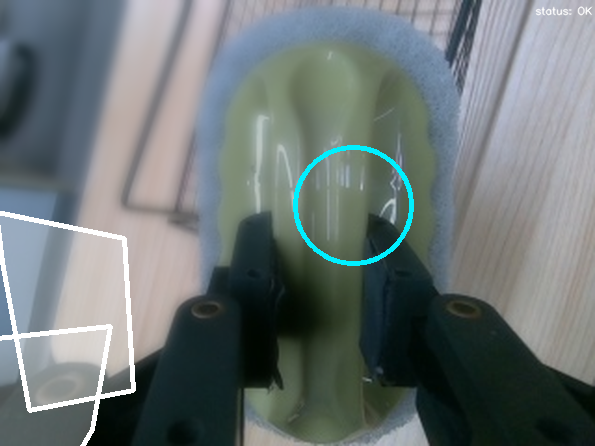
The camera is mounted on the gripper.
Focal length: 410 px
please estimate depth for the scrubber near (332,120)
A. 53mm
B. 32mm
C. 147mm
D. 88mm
D
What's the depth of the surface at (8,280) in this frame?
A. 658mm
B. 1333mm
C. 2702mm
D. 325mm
B
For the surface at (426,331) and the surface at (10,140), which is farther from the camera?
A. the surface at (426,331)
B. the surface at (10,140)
B
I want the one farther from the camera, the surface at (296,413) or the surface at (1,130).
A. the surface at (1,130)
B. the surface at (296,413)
A
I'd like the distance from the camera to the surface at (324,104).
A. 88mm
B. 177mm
A
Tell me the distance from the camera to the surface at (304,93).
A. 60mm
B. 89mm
B
